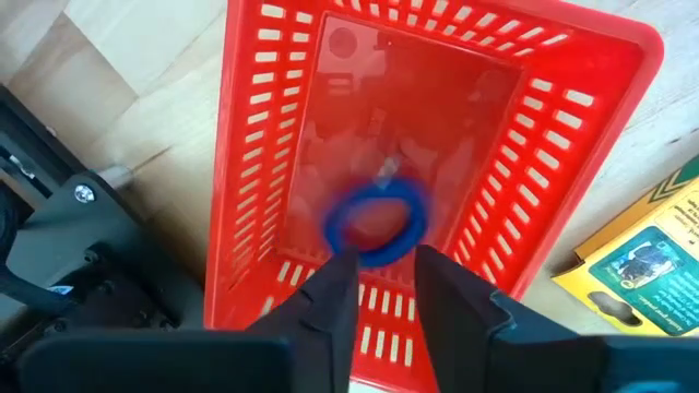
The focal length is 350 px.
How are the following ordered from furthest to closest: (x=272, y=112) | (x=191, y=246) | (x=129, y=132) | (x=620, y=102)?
(x=191, y=246) > (x=129, y=132) > (x=272, y=112) > (x=620, y=102)

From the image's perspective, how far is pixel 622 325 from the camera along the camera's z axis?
18.4cm

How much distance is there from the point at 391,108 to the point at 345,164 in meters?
0.034

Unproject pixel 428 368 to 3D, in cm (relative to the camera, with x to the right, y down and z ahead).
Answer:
(3.5, 7.7, 16.0)

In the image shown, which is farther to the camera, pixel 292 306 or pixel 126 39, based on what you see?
pixel 126 39

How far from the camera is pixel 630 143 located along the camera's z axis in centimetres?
15.1

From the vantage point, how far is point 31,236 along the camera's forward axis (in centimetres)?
18.6

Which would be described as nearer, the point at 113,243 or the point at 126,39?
the point at 126,39

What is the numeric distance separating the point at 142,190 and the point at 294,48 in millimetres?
126

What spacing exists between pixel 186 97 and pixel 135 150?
0.044 metres

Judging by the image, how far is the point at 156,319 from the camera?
19.4cm

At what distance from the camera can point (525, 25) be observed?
9.7cm

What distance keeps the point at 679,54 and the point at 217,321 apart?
0.705 feet

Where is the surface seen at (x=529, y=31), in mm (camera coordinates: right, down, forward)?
(51, -48, 100)

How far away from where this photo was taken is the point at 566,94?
4.54 inches

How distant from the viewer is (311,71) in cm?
15.3

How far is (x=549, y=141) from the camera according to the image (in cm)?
11.9

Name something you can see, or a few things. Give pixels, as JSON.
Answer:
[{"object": "red tray", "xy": [437, 25]}]
